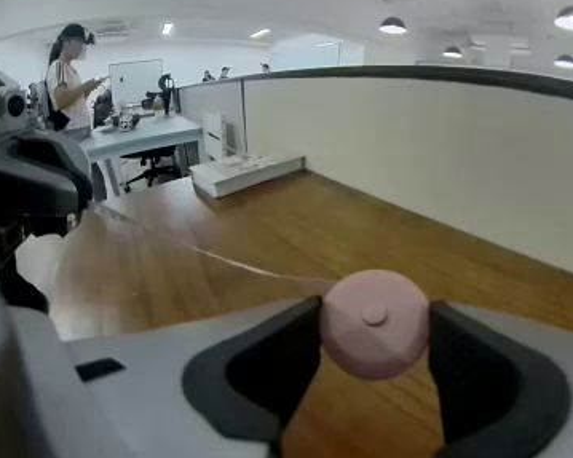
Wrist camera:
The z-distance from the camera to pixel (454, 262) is 1.0 feet.
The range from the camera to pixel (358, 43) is 12.8 feet.
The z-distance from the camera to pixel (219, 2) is 9.2 feet.
